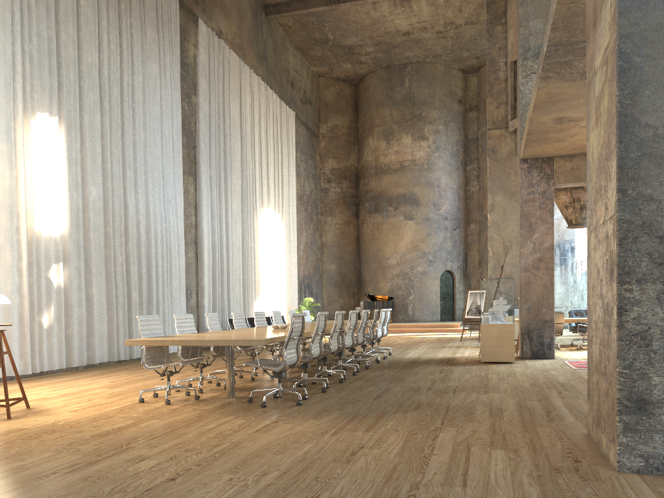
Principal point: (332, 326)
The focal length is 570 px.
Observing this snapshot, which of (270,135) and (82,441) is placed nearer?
(82,441)

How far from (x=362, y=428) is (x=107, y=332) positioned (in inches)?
306

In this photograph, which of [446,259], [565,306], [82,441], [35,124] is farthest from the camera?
[446,259]

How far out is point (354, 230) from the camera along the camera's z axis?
88.8ft

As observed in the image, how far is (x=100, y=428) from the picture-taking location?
5.24 metres

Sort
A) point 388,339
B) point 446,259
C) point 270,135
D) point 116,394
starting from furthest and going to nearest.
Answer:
1. point 446,259
2. point 270,135
3. point 388,339
4. point 116,394

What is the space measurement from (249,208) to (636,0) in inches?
598

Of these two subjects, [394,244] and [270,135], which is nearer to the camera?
[270,135]

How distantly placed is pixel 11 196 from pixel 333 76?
20.1 meters

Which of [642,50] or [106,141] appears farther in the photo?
[106,141]

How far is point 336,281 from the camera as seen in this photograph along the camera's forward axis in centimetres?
2646

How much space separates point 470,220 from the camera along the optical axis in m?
26.1

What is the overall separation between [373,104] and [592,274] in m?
23.2

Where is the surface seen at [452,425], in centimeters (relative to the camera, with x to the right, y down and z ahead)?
(109, 89, 513)

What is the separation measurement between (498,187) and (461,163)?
27.8ft

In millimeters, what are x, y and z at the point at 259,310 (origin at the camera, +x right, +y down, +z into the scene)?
(-2368, -512, 18498)

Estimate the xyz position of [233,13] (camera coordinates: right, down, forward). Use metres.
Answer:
(-2.98, -9.47, 17.29)

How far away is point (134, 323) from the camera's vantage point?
12025mm

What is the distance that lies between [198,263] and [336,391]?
8846 mm

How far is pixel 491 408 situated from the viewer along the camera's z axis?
232 inches

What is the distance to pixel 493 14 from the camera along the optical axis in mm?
17632

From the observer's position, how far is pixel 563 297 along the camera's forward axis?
77.0ft

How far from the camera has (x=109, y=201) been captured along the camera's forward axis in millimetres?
11171
